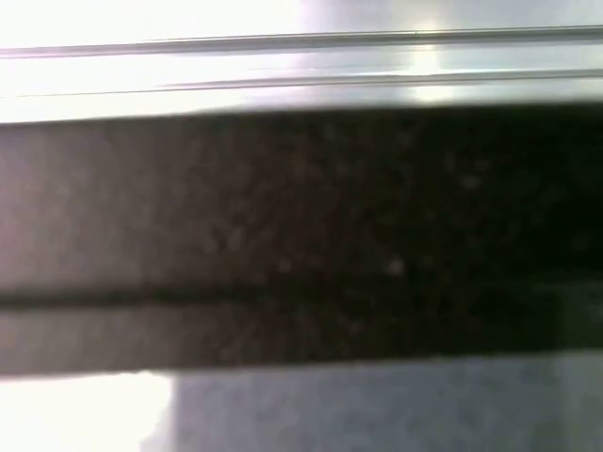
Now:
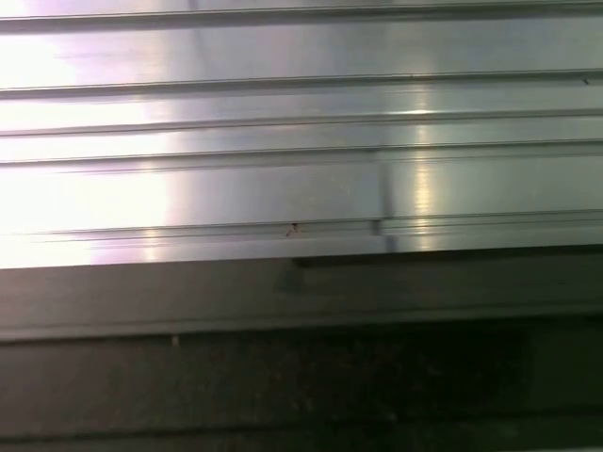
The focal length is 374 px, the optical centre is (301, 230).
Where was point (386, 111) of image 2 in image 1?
[390, 73]
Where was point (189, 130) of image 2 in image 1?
[173, 94]
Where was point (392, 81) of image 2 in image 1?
[397, 40]
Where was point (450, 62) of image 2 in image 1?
[462, 18]
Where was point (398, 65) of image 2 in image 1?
[403, 22]
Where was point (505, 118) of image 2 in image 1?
[522, 81]
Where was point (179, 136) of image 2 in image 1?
[162, 100]
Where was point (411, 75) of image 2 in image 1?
[418, 33]
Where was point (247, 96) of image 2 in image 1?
[237, 56]
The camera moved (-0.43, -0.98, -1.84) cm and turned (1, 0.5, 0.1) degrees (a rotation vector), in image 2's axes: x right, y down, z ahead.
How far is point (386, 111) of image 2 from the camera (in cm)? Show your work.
Same point in image 1: (390, 73)
Lens distortion: small
With the camera's turn undone = (390, 73) rotated by (-1, -0.5, -0.1) degrees = (386, 81)
Shift in y = 81 − 111 = -30 px
Pixels from centre = 81 − 230 = -149 px
Depth = (focal length × move down − pixels from centre × move ahead) / shift = (374 × (-0.98) − (-149) × (-1.84)) / (-30) = (-366.52 − 274.16) / (-30) = -640.68 / (-30) = 21.4 cm
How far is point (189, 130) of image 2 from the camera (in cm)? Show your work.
Same point in image 1: (173, 94)
Lens distortion: small
With the camera's turn undone = (173, 94) rotated by (-1, -0.5, -0.1) degrees = (170, 101)
Shift in y = 101 − 130 = -29 px
Pixels from centre = 101 − 230 = -129 px
Depth = (focal length × move down − pixels from centre × move ahead) / shift = (374 × (-0.98) − (-129) × (-1.84)) / (-29) = (-366.52 − 237.36) / (-29) = -603.88 / (-29) = 20.8 cm
